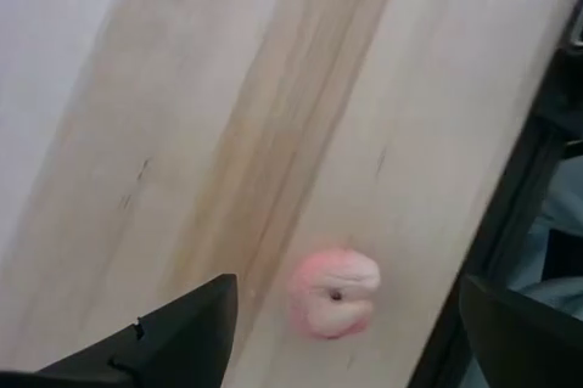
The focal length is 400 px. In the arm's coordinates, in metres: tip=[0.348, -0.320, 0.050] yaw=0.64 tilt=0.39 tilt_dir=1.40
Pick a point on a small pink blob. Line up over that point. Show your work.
Small pink blob: pixel (336, 292)
Spot straight below the gripper: (302, 260)
Error right in the picture ≈ 0.013 m
Error up in the picture ≈ -0.014 m
Picture right, in the arm's axes = (cos(yaw), sin(yaw)) = (cos(0.64), sin(0.64)) = (0.802, 0.597)
Picture up, in the arm's axes = (-sin(yaw), cos(yaw)) = (-0.597, 0.802)
Move = error right × picture right + error up × picture up = 0.013 × (0.802, 0.597) + (-0.014) × (-0.597, 0.802) = (0.019, -0.003) m
Target = tip + move = (0.348, -0.320) + (0.019, -0.003) = (0.367, -0.323) m
Length of the move = √(0.019² + (-0.003)²) = 0.019 m
Already lined up (within 0.02 m)? 0.019 < 0.02, so yes
